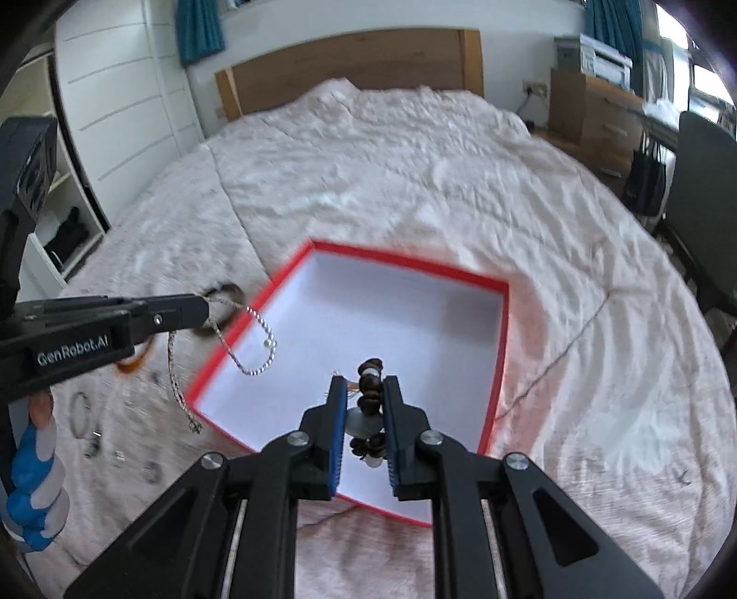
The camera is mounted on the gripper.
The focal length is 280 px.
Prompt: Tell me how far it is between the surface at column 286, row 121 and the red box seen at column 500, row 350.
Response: 47 in.

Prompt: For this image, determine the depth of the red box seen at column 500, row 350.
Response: 8 in.

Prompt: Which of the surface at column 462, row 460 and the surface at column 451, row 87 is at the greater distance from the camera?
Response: The surface at column 451, row 87.

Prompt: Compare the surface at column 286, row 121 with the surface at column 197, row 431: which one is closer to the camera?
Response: The surface at column 197, row 431.

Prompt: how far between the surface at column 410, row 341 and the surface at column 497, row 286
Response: 4 in.

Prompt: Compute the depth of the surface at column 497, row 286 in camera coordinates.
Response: 9 in.

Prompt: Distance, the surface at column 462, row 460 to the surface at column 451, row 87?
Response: 67 in.

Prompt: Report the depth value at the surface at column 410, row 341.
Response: 10 in.

